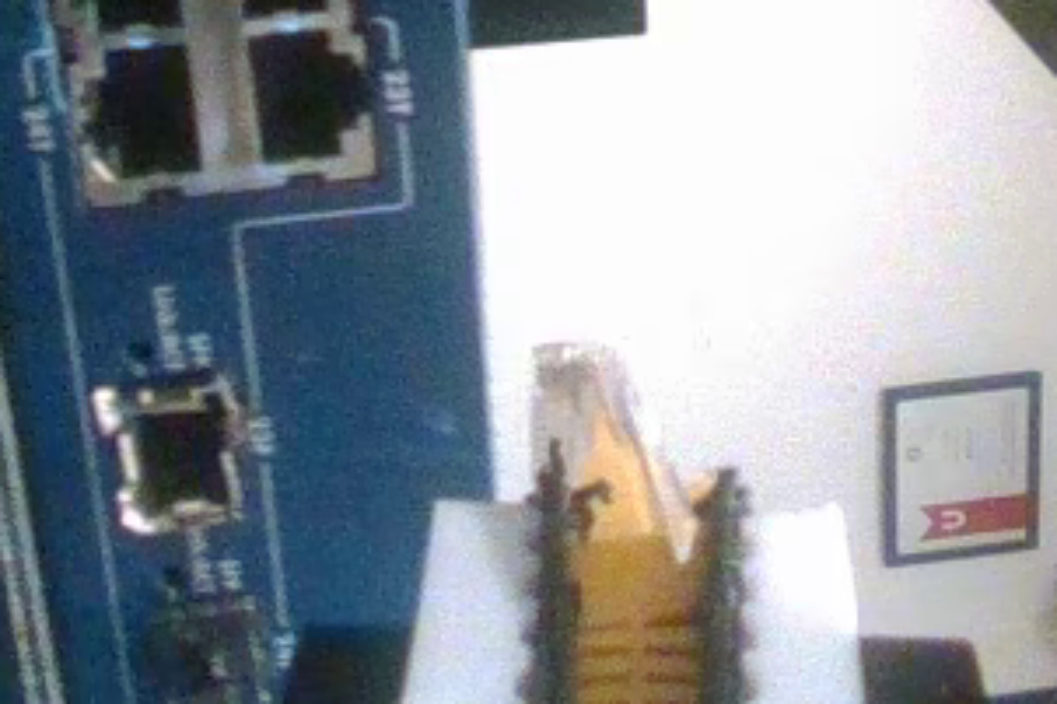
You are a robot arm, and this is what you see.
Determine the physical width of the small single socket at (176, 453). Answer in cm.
1.2 cm
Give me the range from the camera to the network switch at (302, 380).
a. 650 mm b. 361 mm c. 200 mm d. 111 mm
c
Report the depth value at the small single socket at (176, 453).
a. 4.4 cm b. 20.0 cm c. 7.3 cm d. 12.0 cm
b
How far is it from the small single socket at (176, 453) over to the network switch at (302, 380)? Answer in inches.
0.5 in
